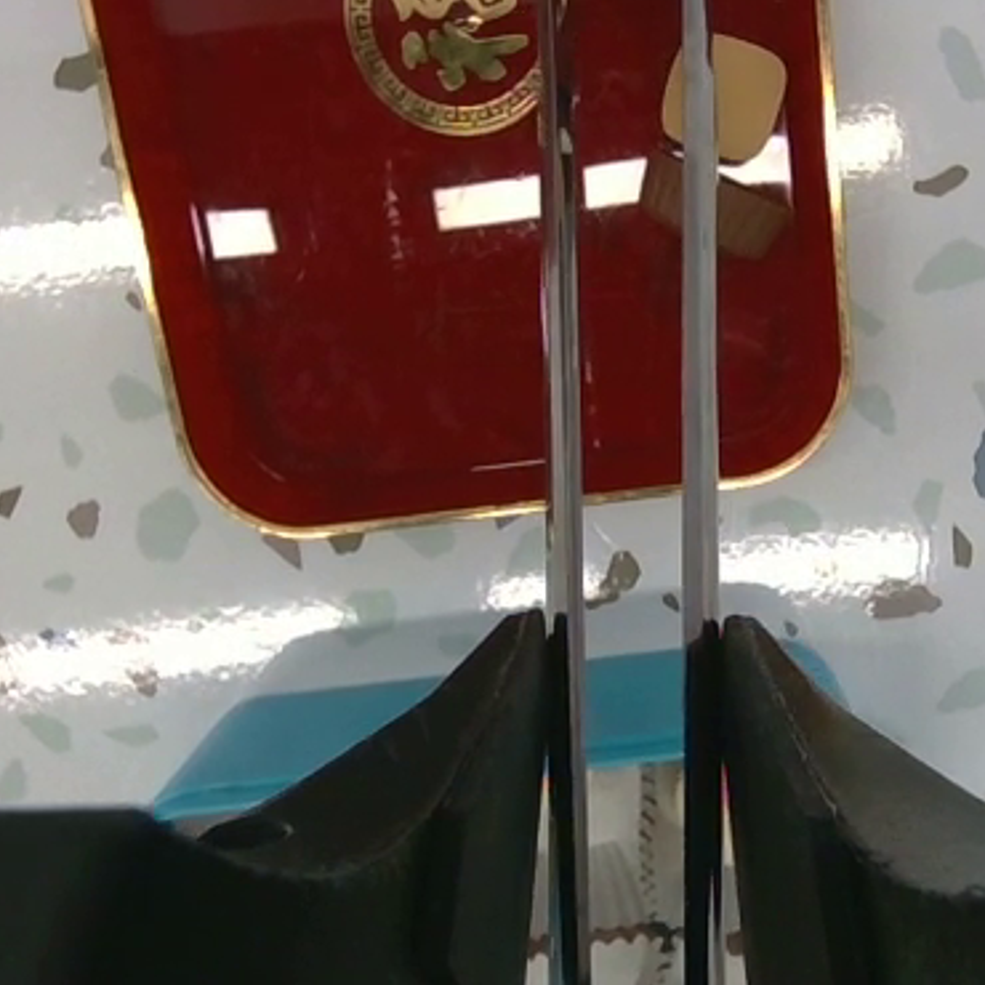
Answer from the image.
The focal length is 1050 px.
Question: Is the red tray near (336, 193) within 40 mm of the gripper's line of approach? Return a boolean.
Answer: False

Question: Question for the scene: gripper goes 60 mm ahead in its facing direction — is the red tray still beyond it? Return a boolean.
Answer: True

